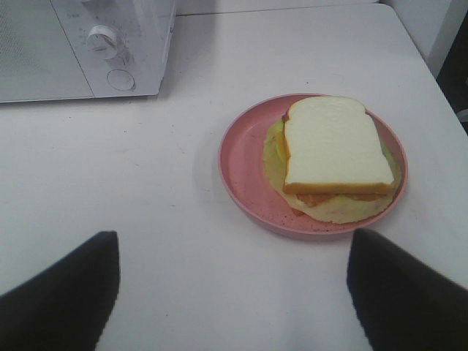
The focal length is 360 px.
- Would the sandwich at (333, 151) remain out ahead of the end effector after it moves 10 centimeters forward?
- yes
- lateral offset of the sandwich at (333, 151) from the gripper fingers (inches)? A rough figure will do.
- The arm's lateral step to align the jaws with the sandwich at (333, 151) is 4 inches to the right.
